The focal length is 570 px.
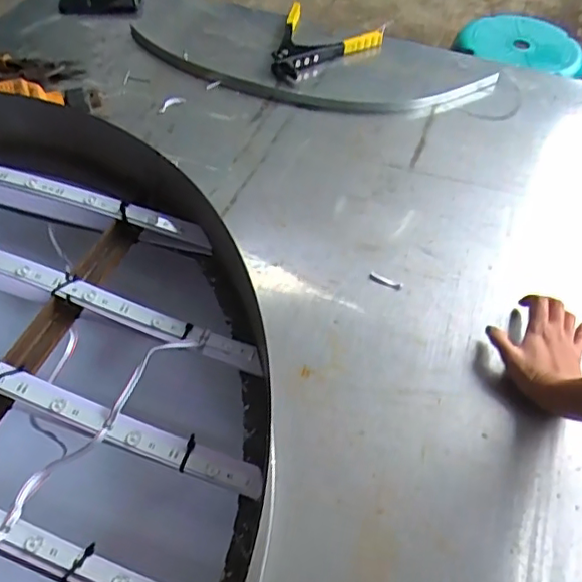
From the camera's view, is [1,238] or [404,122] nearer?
[1,238]

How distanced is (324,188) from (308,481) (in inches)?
18.04

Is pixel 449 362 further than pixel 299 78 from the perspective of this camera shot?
No

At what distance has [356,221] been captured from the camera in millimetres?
838

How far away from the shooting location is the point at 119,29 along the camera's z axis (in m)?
1.15

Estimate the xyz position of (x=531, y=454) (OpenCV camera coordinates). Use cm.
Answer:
(25.9, 17.5, 61.7)

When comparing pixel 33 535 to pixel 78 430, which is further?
pixel 78 430

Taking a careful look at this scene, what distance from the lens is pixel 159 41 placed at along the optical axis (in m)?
1.29

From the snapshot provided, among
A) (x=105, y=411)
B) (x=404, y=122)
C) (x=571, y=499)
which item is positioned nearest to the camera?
(x=105, y=411)

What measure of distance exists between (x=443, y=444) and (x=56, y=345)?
0.42 metres

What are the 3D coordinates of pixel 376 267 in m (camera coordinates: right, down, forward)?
(0.116, -0.032, 0.778)

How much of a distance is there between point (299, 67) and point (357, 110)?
20.6 centimetres

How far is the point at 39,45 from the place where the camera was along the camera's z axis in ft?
3.86

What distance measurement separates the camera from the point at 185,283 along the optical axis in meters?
0.69

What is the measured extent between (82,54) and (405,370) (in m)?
0.91

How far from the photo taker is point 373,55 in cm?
112.5

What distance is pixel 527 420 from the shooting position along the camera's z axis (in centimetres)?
64.1

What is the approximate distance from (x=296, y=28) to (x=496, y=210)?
2.122 ft

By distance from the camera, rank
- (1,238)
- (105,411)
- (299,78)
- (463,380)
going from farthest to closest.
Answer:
1. (299,78)
2. (1,238)
3. (463,380)
4. (105,411)

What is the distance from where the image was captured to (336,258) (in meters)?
0.79

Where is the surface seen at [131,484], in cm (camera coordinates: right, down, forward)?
(-16.4, 19.9, 59.2)

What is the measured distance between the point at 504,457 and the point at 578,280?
0.90 metres

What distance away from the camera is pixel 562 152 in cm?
110.6
